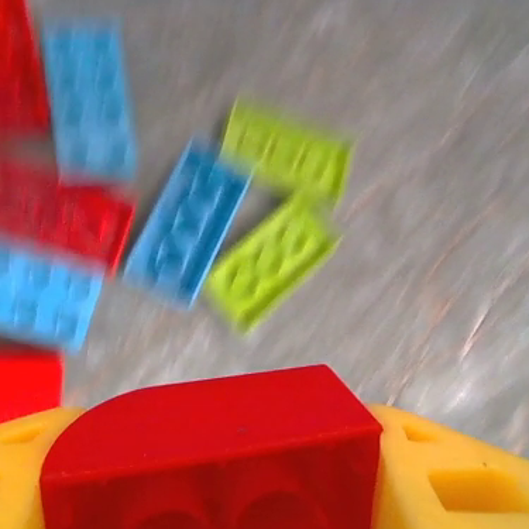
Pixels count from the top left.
Q1. Is the slanted blue brick at (175, 251) less than 0.05 meters wide from edge to edge? Format: JSON
A1. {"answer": true}

Q2. The slanted blue brick at (175, 251) stays put; to reach it, must the red lego at (244, 471) move farther from the camera or closer to it? Format: JSON
A2. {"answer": "farther"}

Q3. To land on the red lego at (244, 471), should the slanted blue brick at (175, 251) move up or down on screen? Format: JSON
A3. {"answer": "down"}

